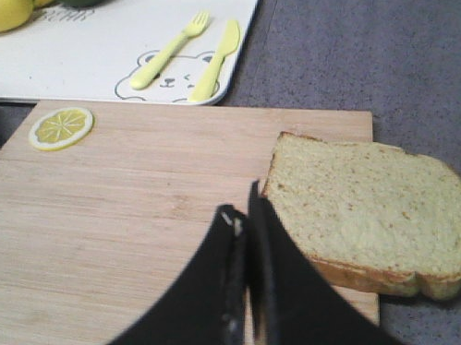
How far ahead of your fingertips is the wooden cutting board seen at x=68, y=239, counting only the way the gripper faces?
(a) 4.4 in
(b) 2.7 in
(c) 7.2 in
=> c
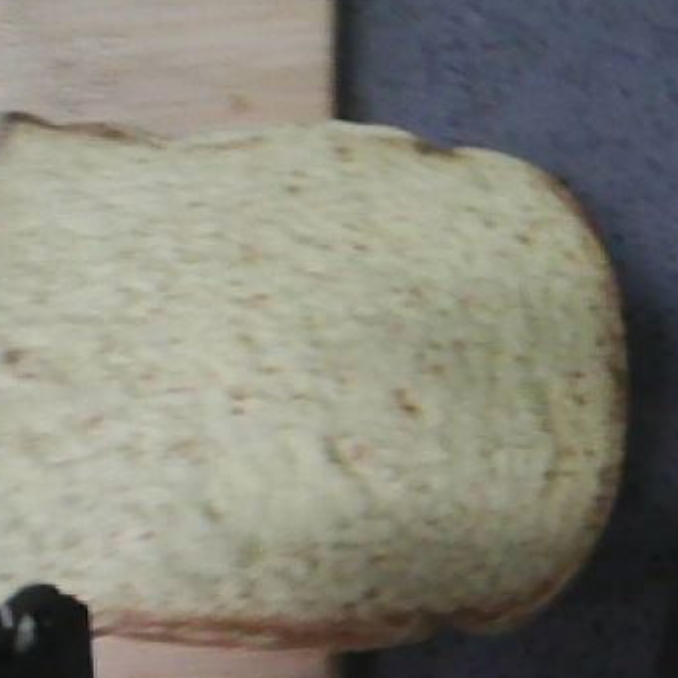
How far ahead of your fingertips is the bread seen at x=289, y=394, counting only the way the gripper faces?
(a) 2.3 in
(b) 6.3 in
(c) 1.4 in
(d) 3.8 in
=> d
